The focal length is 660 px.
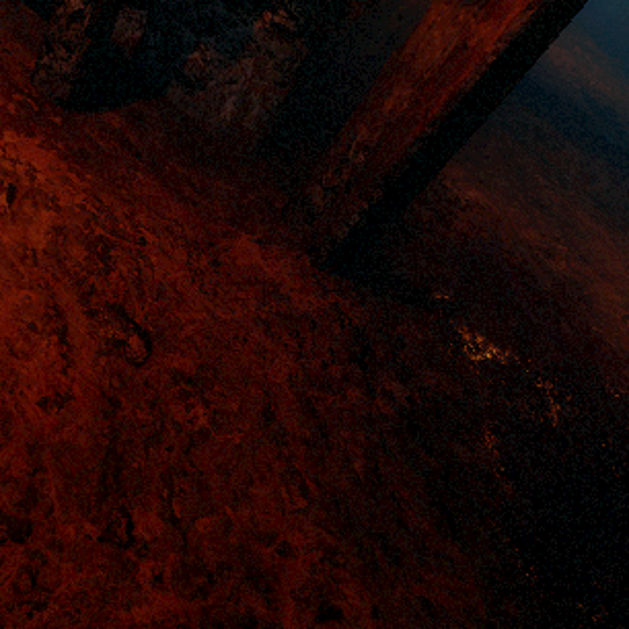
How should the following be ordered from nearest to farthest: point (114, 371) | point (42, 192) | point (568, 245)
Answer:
1. point (114, 371)
2. point (42, 192)
3. point (568, 245)

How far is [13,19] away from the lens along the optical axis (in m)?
3.51

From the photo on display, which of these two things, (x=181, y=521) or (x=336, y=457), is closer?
(x=181, y=521)

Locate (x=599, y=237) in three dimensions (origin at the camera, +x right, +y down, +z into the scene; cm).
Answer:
(252, -68, 658)

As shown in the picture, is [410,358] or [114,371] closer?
[114,371]

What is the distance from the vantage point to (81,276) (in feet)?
8.24

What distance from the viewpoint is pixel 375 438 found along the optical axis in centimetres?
297

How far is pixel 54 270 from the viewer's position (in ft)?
8.01

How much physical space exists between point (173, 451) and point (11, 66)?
2096 mm

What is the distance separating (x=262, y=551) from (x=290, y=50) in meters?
2.83

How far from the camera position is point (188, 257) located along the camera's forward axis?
3024 millimetres

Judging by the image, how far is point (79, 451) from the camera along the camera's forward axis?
6.82 feet

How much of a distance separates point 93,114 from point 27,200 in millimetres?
1034

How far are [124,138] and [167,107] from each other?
22.5 inches

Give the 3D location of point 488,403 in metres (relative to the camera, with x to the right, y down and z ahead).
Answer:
(0.91, 0.50, 3.77)

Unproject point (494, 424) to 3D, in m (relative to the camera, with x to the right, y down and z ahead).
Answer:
(0.90, 0.58, 3.63)

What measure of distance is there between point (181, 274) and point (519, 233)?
11.1 feet

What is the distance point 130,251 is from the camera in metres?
2.76

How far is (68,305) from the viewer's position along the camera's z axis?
7.88 ft

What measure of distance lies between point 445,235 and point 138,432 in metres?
2.88

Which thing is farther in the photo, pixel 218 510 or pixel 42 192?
pixel 42 192

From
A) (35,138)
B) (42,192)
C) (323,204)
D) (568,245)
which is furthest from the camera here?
(568,245)

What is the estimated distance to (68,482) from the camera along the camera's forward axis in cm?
200
